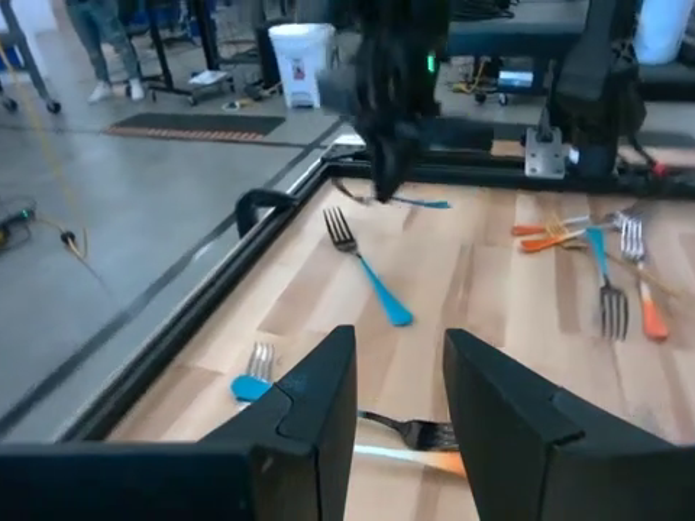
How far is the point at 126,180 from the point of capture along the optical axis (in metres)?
2.949

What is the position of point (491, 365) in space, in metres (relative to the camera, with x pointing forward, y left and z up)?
(0.083, -0.026, -0.019)

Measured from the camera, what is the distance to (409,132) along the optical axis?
391mm

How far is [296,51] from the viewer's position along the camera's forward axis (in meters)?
3.549

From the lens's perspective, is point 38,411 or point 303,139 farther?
point 303,139

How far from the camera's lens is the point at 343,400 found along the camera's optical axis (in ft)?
0.255

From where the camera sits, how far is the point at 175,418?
358 millimetres

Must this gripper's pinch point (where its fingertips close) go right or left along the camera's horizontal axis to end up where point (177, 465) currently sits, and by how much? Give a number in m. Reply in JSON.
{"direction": "left", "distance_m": 0.026}

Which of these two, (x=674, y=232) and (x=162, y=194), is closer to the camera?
(x=674, y=232)

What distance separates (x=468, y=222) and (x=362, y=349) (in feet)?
0.811

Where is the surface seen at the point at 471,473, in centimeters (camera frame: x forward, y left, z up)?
(8.7, -2.3, -4.0)

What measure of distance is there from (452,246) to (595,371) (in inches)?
8.20

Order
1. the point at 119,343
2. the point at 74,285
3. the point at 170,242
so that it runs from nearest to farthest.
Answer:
the point at 119,343 < the point at 74,285 < the point at 170,242

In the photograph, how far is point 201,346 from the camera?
42.2 cm

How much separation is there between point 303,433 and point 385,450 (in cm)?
27.8

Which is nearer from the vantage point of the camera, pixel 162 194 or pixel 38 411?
pixel 38 411

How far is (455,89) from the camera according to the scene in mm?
3814

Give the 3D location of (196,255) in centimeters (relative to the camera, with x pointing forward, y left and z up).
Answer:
(217.6, 69.5, 2.4)

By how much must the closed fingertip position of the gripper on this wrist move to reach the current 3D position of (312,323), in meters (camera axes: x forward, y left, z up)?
(0.328, 0.046, -0.038)

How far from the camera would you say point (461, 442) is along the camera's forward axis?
93mm

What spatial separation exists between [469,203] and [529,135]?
8.22 inches

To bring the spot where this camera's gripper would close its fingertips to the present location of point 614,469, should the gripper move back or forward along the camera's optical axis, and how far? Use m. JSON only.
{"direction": "back", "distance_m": 0.063}

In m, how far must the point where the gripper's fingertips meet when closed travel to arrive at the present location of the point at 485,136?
0.308

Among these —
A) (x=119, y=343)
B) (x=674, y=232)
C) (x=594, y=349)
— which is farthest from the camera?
(x=119, y=343)

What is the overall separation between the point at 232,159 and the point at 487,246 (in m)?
2.813

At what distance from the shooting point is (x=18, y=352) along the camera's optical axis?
1.710 metres

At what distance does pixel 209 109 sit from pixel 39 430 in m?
3.215
